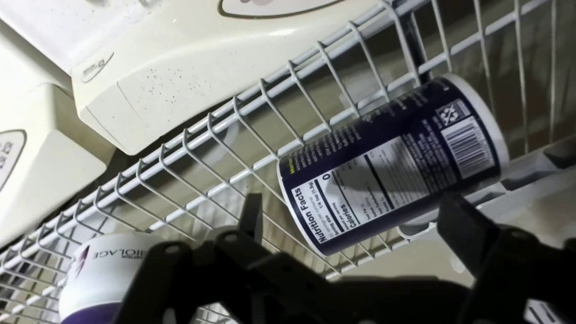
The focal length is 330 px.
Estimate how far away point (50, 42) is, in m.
0.47
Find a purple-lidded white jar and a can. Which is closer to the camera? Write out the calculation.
Purple-lidded white jar: pixel (109, 257), depth ≈ 27.9 cm
Can: pixel (366, 178), depth ≈ 21.1 cm
Depths: 21.1 < 27.9
Closer to the camera: can
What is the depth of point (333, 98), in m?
0.25
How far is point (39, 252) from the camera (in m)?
0.31
